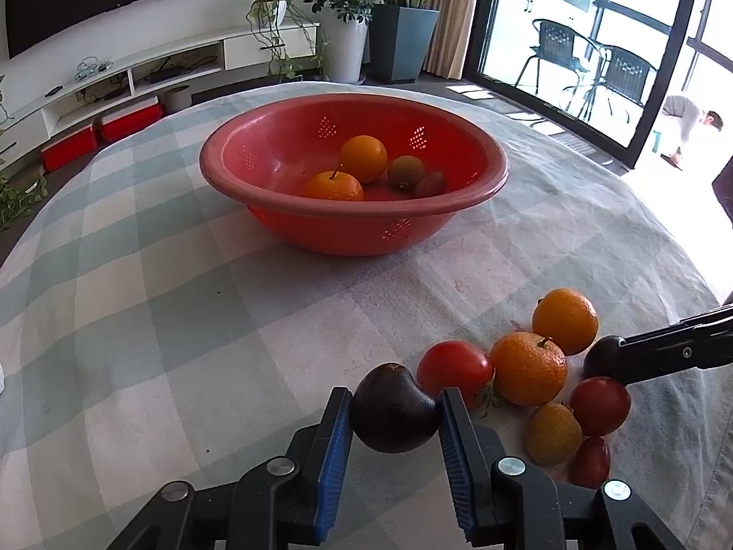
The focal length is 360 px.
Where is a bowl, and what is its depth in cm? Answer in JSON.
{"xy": [479, 193], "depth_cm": 16.9}
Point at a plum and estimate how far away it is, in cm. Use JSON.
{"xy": [392, 416], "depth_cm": 10.6}
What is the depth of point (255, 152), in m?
0.230
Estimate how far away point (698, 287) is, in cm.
24.7
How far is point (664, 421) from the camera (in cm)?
15.7
